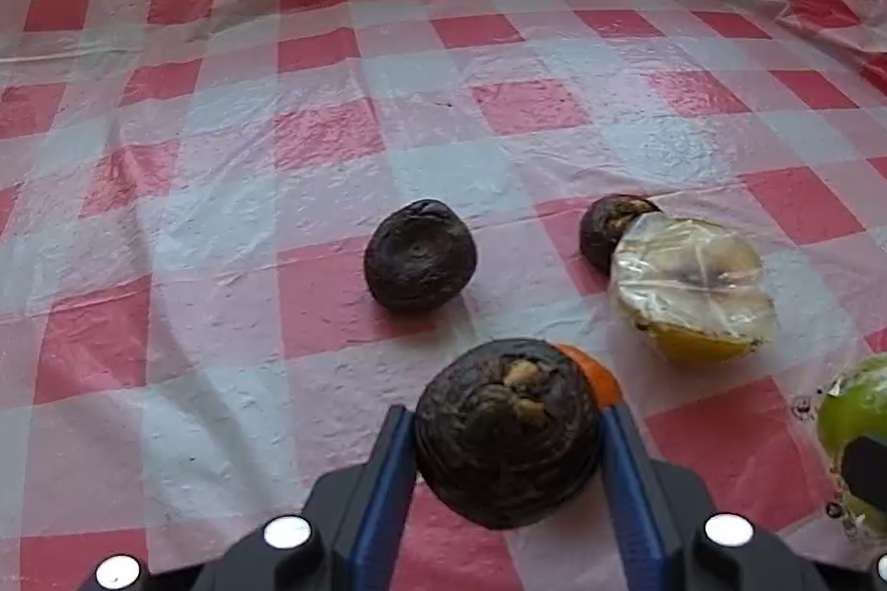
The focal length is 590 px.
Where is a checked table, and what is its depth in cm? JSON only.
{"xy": [229, 128], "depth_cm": 29.1}
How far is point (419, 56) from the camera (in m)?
0.352
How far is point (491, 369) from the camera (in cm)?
11.4
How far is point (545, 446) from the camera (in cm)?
10.5
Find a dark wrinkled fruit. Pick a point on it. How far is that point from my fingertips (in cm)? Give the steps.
Where the fingertips would meet: pixel (509, 431), depth ≈ 13.1 cm
Dark wrinkled fruit: pixel (507, 447), depth ≈ 10.4 cm
Ahead = object depth − fingertip depth = 10.4 − 13.1 = -2.7 cm
Right of the fingertips ≈ 0.0 cm
Down from the fingertips ≈ -0.4 cm
Straight-line distance = √(ahead² + right² + down²) = √((-2.7)² + 0.0² + (-0.4)²) = 2.7 cm
